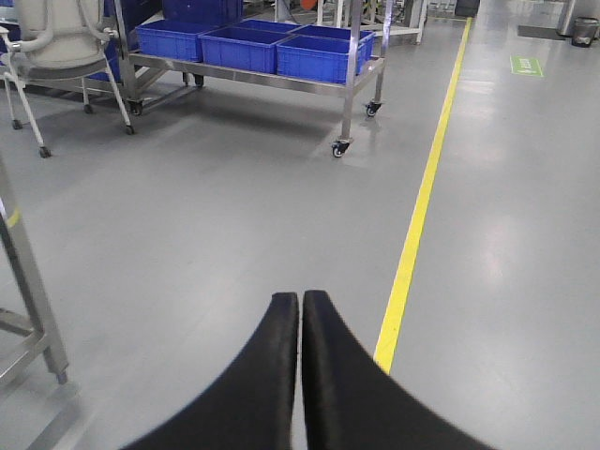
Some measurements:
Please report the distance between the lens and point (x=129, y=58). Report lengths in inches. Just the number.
112.0

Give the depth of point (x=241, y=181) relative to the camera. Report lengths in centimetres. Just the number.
229.8

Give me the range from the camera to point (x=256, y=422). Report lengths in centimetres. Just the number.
6.4

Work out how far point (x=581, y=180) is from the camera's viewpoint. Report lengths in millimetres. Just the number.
2211

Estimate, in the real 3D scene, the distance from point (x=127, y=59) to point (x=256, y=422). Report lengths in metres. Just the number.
3.123

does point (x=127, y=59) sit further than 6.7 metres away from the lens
No.

